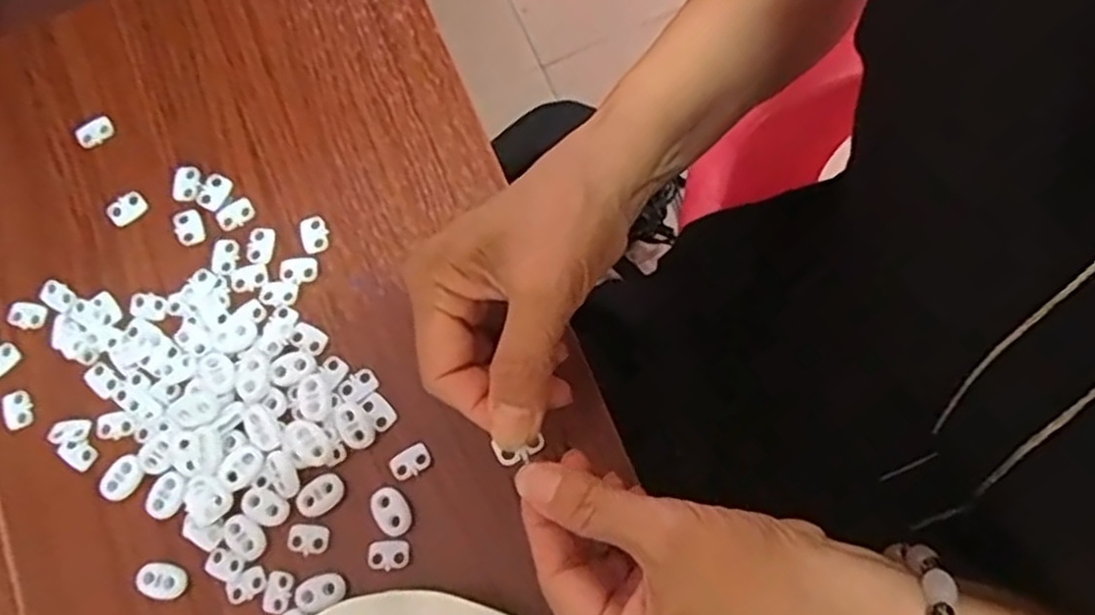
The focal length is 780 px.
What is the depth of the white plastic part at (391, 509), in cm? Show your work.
Edges: (379, 489), (404, 534)
Actual span ≈ 2.4 cm
Apparent span = sqrt((404 - 379)^2 + (534 - 489)^2) = 51 px
Depth = focal length * actual span / apparent span = 780 * 2.4 / 51 = 36.7 cm
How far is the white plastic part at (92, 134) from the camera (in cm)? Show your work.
Edges: (77, 142), (113, 123)
Actual span ≈ 2.2 cm
Apparent span = sqrt((113 - 77)^2 + (142 - 123)^2) = 41 px
Depth = focal length * actual span / apparent span = 780 * 2.2 / 41 = 41.9 cm
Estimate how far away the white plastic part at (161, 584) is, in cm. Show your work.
Edges: (134, 581), (189, 581)
Actual span ≈ 2.5 cm
Apparent span = 189 - 134 = 55 px
Depth = focal length * actual span / apparent span = 780 * 2.5 / 55 = 35.5 cm
